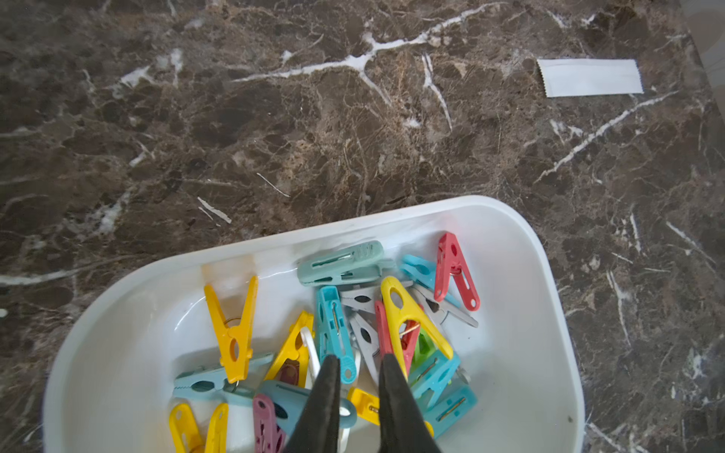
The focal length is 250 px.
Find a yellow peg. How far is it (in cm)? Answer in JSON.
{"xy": [232, 337], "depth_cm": 14.8}
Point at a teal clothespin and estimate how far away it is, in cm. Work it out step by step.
Location: (431, 376)
Endpoints: (419, 366), (447, 385)
Size in pixels = sqrt((447 - 419)**2 + (385 - 366)**2) = 34 px
Actual size ~ 2.2 cm
Distance from the camera = focal length * actual size / size in pixels = 250 * 2.2 / 34 = 16.2 cm
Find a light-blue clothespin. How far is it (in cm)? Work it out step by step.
Location: (333, 334)
Endpoints: (315, 339), (349, 332)
Size in pixels = sqrt((349 - 315)**2 + (339 - 332)**2) = 35 px
Actual size ~ 2.2 cm
Distance from the camera = focal length * actual size / size in pixels = 250 * 2.2 / 35 = 15.7 cm
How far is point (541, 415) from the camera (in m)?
0.16
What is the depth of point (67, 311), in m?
0.15
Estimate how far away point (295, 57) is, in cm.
20.3
